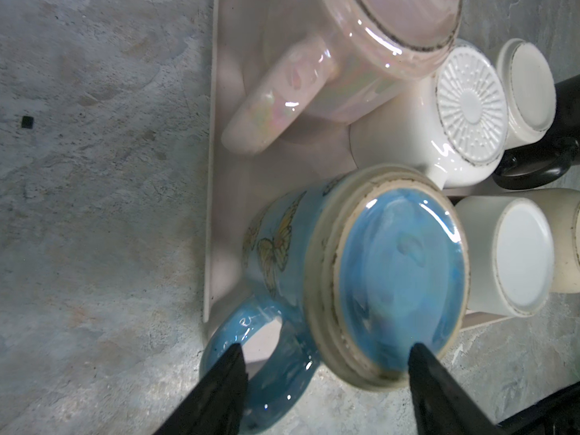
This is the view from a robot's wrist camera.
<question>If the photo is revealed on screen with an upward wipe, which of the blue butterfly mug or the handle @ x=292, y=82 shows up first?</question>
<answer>The blue butterfly mug.</answer>
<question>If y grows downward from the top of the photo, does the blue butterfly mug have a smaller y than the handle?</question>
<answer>No.</answer>
